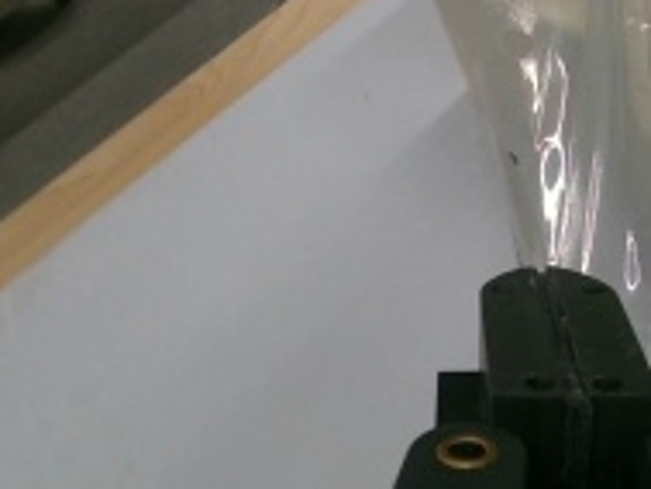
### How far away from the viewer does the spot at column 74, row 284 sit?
39.1 cm

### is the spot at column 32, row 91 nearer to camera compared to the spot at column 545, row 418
No

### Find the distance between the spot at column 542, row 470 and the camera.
7.7 cm

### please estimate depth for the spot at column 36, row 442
34.3 cm

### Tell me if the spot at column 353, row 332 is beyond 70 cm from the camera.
No

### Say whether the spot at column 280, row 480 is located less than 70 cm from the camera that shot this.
Yes

